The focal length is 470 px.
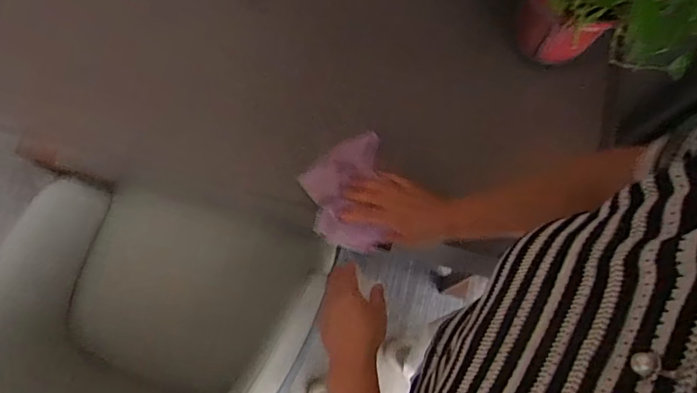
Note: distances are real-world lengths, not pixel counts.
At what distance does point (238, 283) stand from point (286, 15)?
557mm

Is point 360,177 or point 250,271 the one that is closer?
point 360,177

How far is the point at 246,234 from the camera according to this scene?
1.057 meters

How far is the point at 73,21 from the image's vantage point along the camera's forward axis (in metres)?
0.754

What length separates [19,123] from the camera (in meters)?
0.723

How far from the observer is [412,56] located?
841 millimetres

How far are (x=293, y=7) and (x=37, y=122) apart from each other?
1.429 ft

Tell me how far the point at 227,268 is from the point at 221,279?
2.7 cm

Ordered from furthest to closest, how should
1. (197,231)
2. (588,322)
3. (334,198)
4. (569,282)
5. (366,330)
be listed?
1. (197,231)
2. (334,198)
3. (366,330)
4. (569,282)
5. (588,322)

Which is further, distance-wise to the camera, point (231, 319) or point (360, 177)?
point (231, 319)

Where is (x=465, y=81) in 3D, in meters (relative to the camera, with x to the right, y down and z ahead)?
(0.210, -0.206, 0.853)

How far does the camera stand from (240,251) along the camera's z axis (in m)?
1.046

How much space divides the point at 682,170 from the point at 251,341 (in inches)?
34.36

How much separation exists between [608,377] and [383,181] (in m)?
0.455

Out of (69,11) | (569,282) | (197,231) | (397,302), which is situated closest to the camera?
(569,282)

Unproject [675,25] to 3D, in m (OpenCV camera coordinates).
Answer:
(0.351, -0.183, 0.510)

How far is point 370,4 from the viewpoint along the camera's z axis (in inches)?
31.27

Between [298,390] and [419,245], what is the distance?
32.01 inches

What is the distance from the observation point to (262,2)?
0.795 meters

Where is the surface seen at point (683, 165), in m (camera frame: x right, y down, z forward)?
(0.187, -0.018, 0.265)

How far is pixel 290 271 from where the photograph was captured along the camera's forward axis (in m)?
1.041

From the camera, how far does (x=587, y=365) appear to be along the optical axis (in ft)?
0.766

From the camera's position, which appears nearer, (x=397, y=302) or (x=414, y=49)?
(x=414, y=49)
